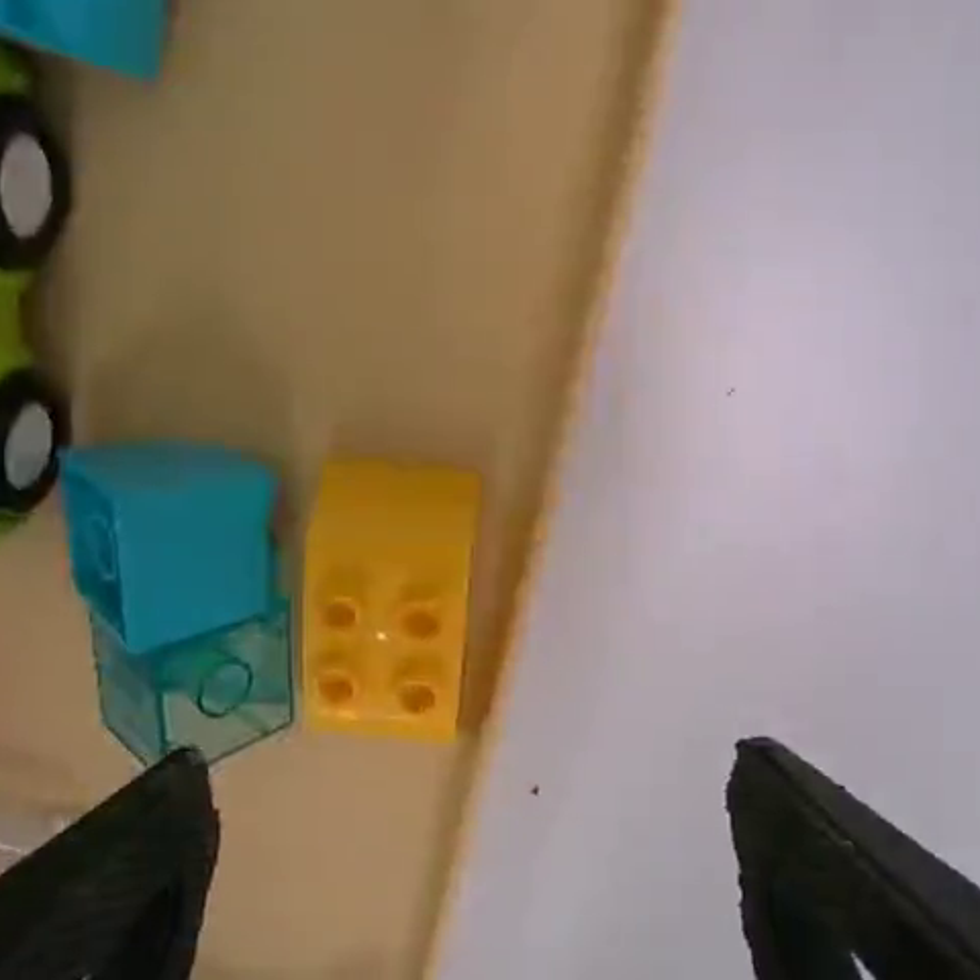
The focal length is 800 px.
the yellow block at <393, 593> width estimate: 32 mm.
object length the yellow block at <393, 593>: 57 mm.
